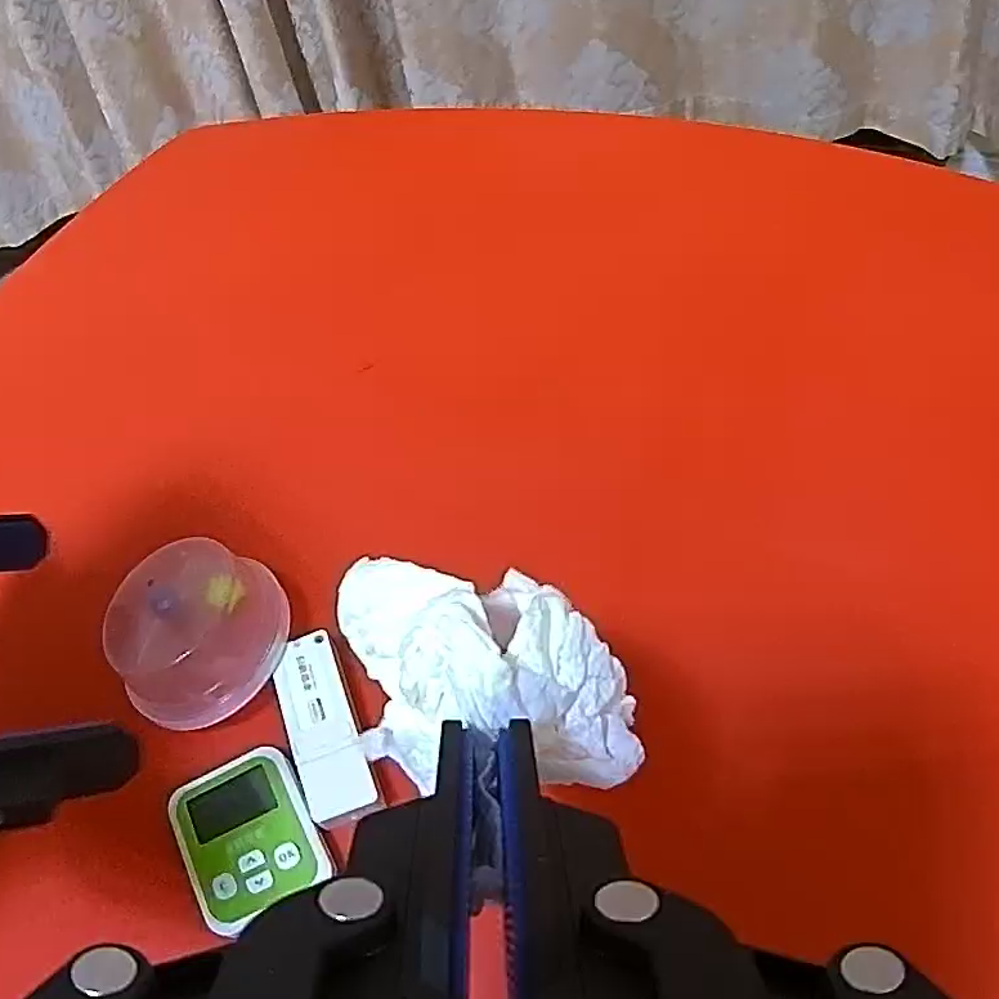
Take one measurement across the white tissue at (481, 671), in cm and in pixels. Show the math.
Physical size: about 4.5 cm
Edges: (371, 675), (623, 668)
Size in the image = sqrt((623 - 371)^2 + (675 - 668)^2) = 252 px
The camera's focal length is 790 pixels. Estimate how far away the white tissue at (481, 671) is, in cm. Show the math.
Depth = focal length * physical size / size in the image = 790 * 4.5 / 252 = 14.1 cm
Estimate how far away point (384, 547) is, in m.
0.254
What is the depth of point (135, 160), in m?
1.066
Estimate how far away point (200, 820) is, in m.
0.202
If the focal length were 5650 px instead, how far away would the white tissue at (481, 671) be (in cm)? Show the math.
Depth = focal length * physical size / size in the image = 5650 * 4.5 / 252 = 100.9 cm
